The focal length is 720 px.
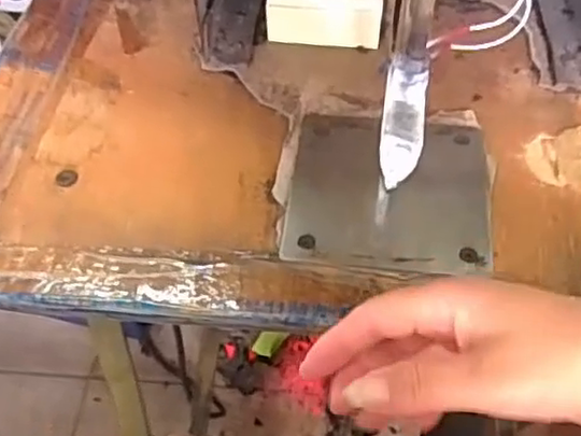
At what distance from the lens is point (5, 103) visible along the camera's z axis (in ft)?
1.72

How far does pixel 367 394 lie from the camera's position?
30.6 centimetres

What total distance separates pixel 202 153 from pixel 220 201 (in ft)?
0.15

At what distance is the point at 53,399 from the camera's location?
3.914 ft

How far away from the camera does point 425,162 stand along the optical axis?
0.48 meters

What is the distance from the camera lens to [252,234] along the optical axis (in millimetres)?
441

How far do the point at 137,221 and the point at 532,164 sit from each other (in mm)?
260

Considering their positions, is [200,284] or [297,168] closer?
[200,284]

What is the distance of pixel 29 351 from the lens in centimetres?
124.4

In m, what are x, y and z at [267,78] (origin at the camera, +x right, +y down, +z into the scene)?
(-0.016, -0.104, 0.538)

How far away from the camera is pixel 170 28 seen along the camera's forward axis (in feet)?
1.92

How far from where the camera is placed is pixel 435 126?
0.50m

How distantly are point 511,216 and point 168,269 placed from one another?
21.3cm

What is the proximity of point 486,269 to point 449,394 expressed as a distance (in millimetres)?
147

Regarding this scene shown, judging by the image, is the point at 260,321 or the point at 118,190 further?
the point at 118,190

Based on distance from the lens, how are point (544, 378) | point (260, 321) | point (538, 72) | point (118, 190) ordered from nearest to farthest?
point (544, 378) → point (260, 321) → point (118, 190) → point (538, 72)

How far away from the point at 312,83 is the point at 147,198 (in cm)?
15.6

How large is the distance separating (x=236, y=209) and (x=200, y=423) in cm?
58.9

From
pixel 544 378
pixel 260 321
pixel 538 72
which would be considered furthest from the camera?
pixel 538 72

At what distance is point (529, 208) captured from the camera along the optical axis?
0.45 meters

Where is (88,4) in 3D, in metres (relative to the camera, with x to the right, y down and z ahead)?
(-0.166, -0.177, 0.609)

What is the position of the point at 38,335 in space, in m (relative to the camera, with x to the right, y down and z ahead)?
(-0.427, 0.199, 1.250)
